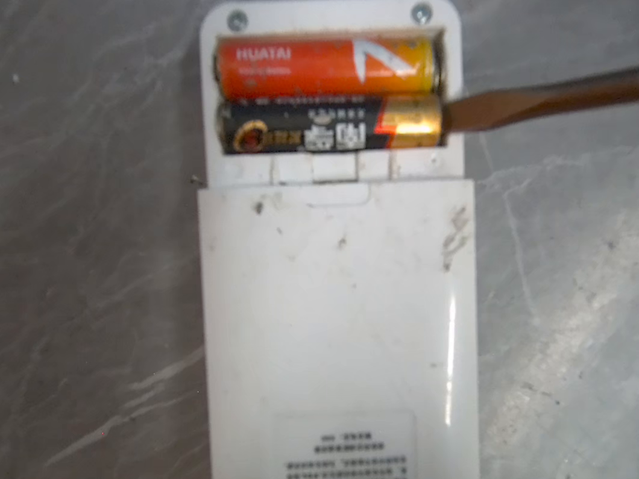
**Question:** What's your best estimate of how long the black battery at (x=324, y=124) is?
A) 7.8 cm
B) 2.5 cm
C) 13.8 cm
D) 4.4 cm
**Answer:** D

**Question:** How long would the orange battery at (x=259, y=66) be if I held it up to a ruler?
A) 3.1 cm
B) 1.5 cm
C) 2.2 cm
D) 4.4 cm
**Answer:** D

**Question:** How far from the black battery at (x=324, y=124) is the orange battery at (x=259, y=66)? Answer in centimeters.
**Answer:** 1.6 cm

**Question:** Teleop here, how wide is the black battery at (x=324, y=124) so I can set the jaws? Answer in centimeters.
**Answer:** 1.0 cm

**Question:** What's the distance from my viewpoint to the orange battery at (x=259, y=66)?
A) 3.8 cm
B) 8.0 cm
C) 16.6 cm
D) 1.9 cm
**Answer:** B

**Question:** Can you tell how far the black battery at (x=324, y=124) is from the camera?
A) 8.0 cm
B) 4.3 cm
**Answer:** A

